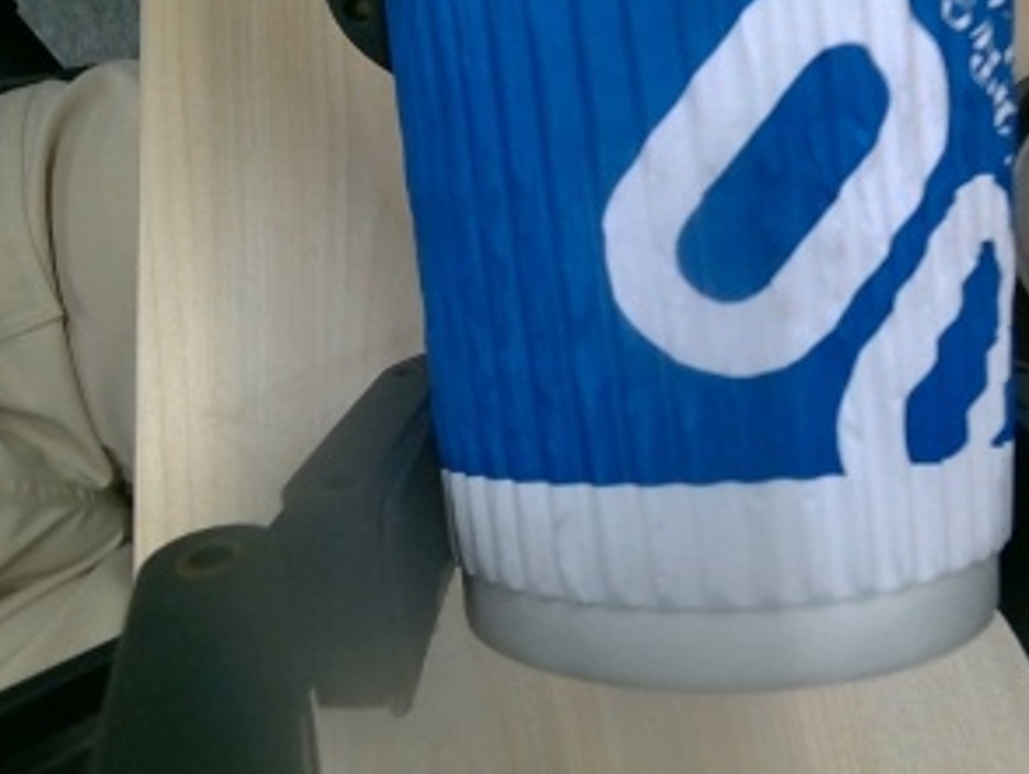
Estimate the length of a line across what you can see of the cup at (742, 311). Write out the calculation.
Physical size ~ 5.2 cm
Edges: (428, 311), (1009, 311)
Size in pixels = 1009 - 428 = 581 px
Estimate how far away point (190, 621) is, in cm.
5.8
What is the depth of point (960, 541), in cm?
6.7
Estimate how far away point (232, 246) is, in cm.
20.7
